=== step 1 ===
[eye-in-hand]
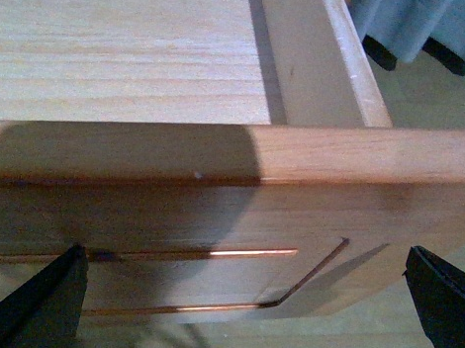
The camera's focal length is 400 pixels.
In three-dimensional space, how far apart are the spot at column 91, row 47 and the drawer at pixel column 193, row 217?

17.6 cm

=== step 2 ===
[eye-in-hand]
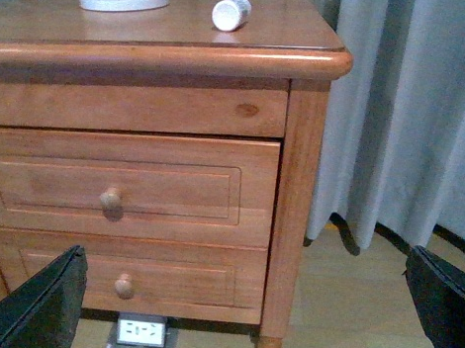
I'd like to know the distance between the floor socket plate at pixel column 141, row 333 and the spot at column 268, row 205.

35.7 cm

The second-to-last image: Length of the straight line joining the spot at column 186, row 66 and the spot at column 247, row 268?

14.2 cm

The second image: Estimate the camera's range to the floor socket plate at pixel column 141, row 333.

64.6 cm

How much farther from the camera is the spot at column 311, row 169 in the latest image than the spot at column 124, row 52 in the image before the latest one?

19.9 cm

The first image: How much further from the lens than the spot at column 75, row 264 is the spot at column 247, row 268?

3.4 cm

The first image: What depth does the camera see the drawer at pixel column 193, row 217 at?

8.8 cm

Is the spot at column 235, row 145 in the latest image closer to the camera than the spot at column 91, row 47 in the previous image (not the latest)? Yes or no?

no

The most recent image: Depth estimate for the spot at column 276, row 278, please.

51.2 cm

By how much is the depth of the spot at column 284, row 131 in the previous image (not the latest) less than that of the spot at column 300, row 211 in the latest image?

37.1 cm

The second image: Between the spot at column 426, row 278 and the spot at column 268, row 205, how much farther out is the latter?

35.7 cm

